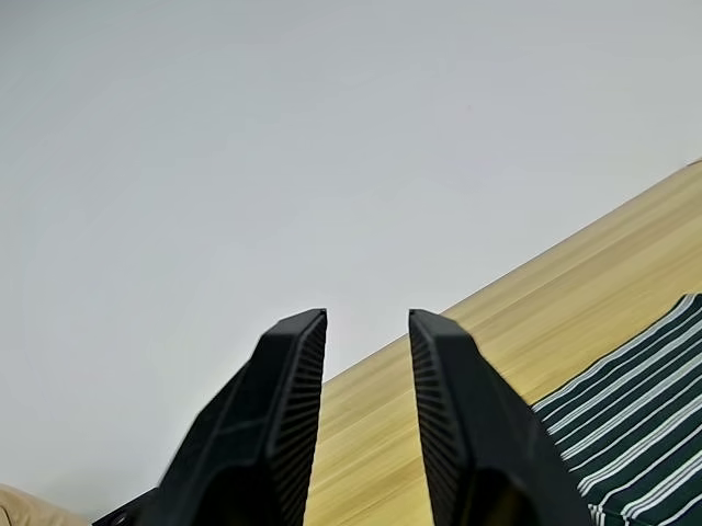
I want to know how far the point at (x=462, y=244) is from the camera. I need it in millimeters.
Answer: It's 709 millimeters away.
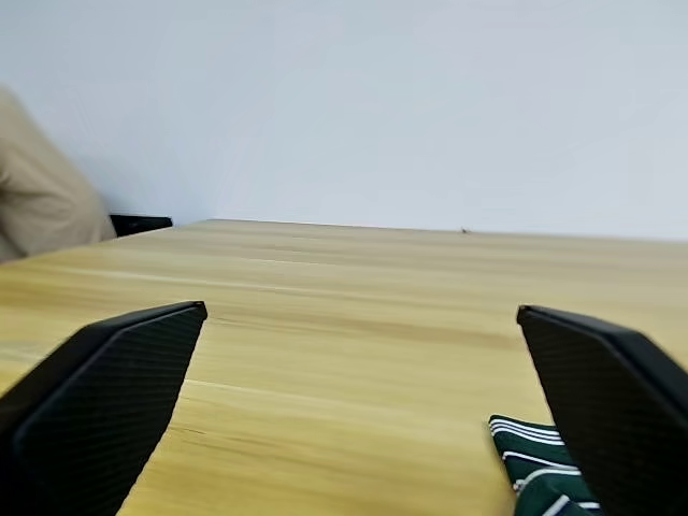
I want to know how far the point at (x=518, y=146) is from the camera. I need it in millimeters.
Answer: It's 566 millimeters away.
